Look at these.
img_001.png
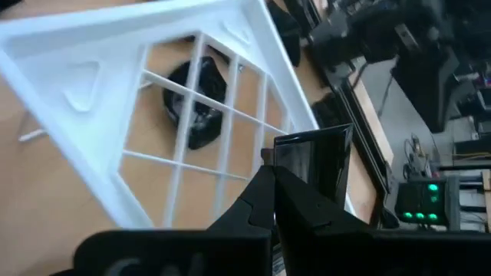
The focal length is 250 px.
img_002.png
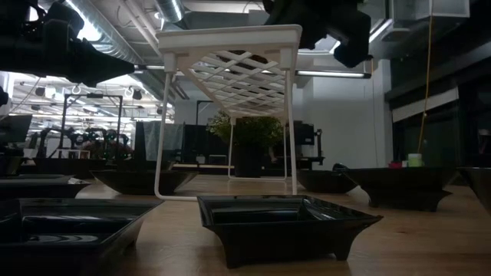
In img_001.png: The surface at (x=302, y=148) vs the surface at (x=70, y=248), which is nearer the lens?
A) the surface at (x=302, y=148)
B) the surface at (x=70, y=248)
A) the surface at (x=302, y=148)
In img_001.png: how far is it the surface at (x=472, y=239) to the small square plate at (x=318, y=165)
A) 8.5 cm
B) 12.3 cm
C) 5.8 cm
A) 8.5 cm
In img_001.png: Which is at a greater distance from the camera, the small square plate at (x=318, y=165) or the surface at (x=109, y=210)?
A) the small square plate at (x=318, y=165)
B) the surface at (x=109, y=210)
A) the small square plate at (x=318, y=165)
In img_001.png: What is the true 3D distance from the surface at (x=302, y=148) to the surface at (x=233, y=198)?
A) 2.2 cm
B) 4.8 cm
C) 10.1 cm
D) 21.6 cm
D) 21.6 cm
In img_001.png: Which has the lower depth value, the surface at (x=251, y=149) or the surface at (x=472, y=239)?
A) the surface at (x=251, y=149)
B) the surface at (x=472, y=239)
B) the surface at (x=472, y=239)
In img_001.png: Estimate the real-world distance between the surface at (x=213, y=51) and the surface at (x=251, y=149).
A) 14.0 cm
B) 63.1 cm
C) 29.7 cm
A) 14.0 cm
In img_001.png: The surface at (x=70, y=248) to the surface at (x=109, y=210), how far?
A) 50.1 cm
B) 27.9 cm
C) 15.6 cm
C) 15.6 cm
